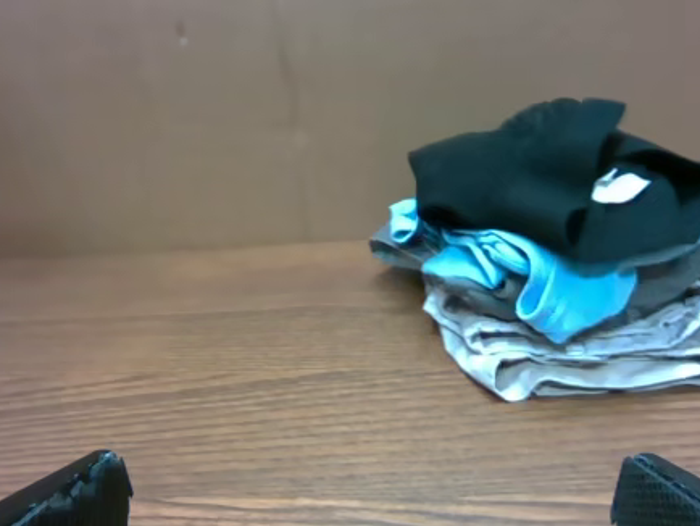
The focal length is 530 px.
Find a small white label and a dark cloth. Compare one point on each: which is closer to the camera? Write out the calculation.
Small white label: pixel (618, 191), depth: about 33.4 cm
Dark cloth: pixel (507, 178), depth: about 36.8 cm
Compare the depths: 33.4 < 36.8
Closer: small white label
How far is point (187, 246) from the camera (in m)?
0.645
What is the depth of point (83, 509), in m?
0.081
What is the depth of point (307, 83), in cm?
53.8
